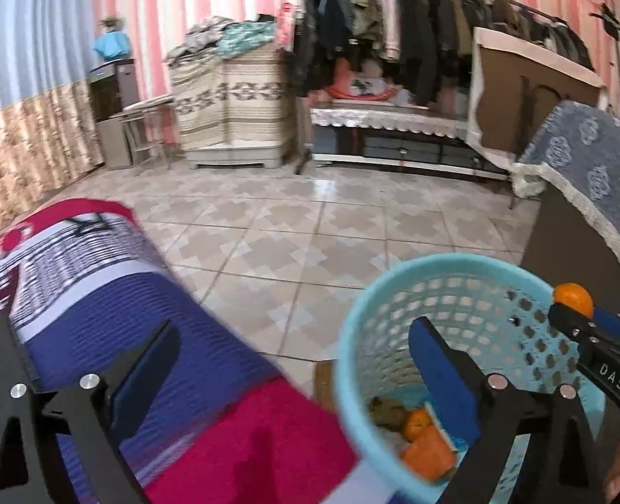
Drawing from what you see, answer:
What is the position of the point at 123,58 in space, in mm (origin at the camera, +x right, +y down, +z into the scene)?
(-1637, -1720, 1745)

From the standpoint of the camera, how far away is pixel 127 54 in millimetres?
1749

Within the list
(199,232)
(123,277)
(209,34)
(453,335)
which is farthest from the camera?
(209,34)

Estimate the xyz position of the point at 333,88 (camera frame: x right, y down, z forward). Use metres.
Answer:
(0.186, -1.175, 1.858)

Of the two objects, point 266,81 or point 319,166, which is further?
point 319,166

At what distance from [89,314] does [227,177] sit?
1.704 metres

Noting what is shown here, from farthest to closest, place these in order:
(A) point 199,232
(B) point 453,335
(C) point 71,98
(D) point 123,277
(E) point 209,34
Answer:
(C) point 71,98
(E) point 209,34
(A) point 199,232
(B) point 453,335
(D) point 123,277

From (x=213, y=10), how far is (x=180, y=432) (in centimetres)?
254.2

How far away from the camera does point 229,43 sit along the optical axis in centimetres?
135.2

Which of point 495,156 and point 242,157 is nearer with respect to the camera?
point 495,156

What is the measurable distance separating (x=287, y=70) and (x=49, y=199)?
7.286ft

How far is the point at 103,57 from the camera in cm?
163.8

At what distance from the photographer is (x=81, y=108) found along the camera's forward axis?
5.893 feet

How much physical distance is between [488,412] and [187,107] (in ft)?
6.834

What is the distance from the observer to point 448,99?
5.628 ft

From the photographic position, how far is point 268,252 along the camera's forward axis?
1.120m

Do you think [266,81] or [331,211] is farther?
[266,81]

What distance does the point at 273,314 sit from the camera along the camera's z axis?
860 millimetres

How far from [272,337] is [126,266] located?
0.593 m

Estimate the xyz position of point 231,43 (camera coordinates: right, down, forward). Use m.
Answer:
(-0.449, -1.235, 1.349)

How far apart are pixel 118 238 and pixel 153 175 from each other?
1960mm

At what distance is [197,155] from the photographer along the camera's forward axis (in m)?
1.858

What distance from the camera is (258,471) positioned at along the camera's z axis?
0.391ft
